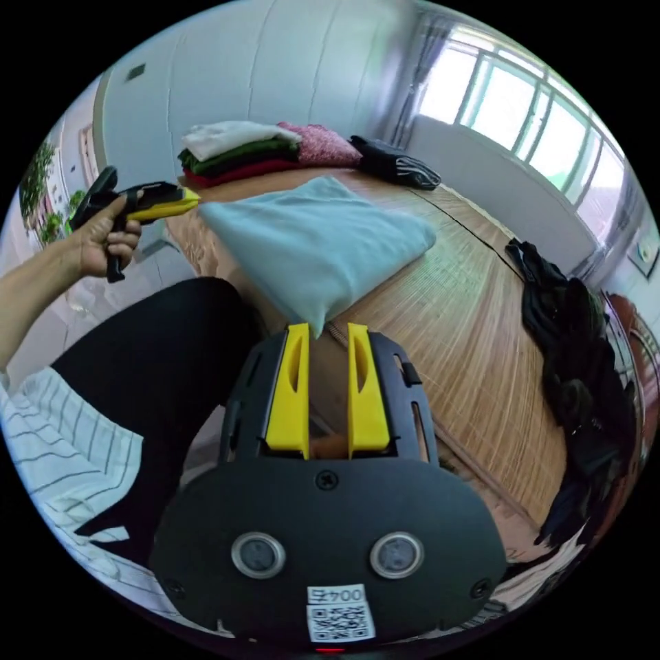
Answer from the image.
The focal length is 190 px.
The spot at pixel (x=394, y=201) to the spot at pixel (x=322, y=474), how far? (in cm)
That's roughly 69 cm.
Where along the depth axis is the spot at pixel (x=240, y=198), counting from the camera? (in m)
It's about 0.37 m away.
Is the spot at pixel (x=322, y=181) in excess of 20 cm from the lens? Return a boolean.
true
